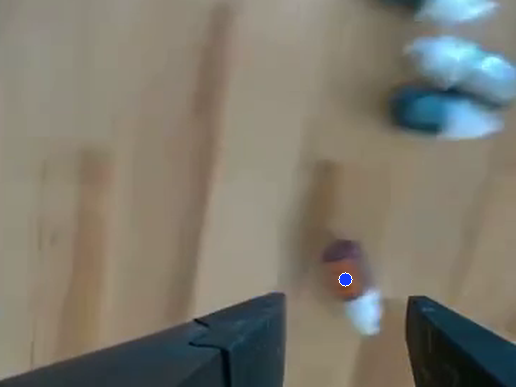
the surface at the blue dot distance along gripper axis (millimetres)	115
